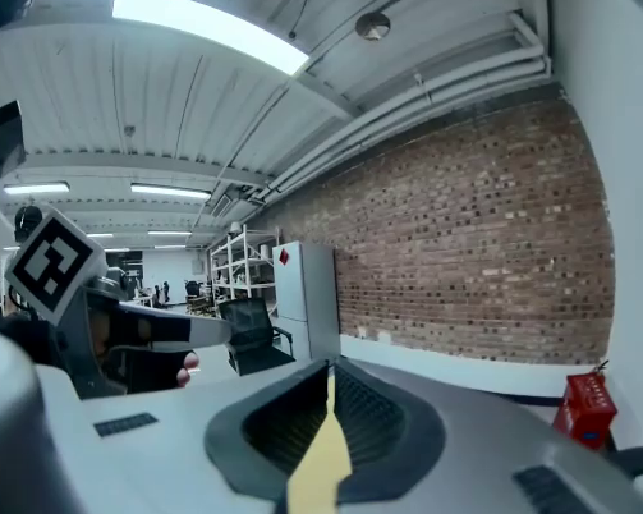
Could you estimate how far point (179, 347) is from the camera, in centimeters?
Roughly 13.6 cm
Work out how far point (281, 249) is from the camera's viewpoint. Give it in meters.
Roughly 2.077 m
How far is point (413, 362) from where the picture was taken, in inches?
Roughly 62.5 in
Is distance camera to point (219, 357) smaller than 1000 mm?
Nope
